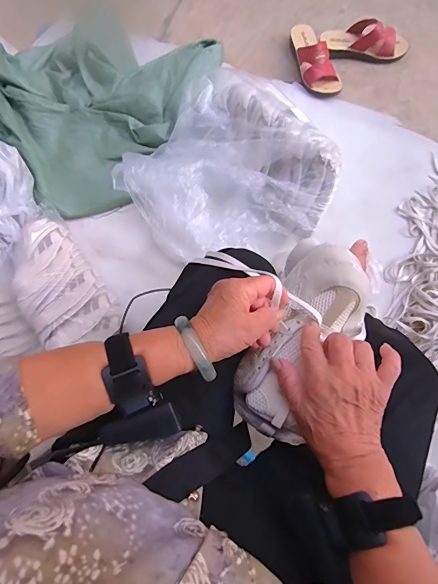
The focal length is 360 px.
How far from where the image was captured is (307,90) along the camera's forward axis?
3.168 ft

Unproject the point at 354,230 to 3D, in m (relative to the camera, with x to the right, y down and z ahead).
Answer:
(0.330, -0.150, 0.866)

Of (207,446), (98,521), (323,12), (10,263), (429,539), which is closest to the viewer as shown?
(98,521)

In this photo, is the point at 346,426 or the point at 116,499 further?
the point at 346,426

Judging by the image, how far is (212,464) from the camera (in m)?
0.341

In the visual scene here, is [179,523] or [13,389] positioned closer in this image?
[179,523]

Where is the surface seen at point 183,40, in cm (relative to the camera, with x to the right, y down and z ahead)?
(-10.2, -72.3, 102.0)

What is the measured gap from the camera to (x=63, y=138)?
95.1 centimetres

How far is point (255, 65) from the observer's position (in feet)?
3.193

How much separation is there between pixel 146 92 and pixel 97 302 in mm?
549

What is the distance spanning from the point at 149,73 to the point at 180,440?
951 millimetres

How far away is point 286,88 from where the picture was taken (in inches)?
37.67

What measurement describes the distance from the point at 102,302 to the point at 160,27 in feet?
2.779

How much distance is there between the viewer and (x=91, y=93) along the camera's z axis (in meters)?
0.975

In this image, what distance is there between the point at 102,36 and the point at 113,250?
62.0 cm

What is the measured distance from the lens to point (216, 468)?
0.339m

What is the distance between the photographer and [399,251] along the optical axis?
2.764 ft

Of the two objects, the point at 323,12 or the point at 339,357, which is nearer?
the point at 339,357

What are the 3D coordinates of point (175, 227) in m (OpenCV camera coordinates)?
(-0.087, -0.129, 0.710)

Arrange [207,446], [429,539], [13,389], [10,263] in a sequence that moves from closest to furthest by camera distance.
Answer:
[13,389]
[207,446]
[429,539]
[10,263]

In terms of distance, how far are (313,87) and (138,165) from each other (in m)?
0.564

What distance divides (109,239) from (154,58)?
52.3 cm

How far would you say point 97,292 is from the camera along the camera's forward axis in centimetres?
74.7
